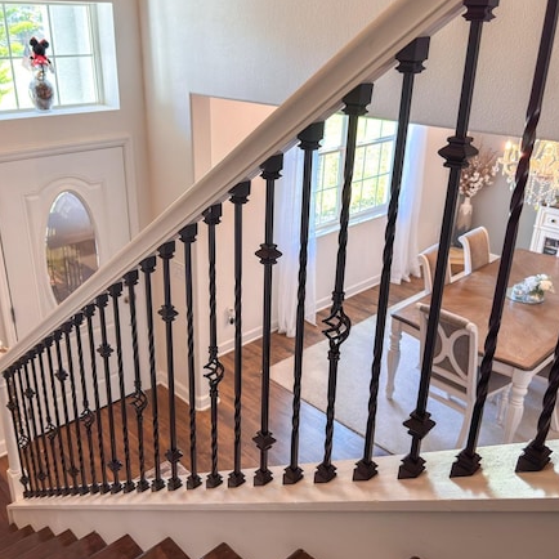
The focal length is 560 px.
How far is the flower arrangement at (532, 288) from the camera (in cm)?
386.4
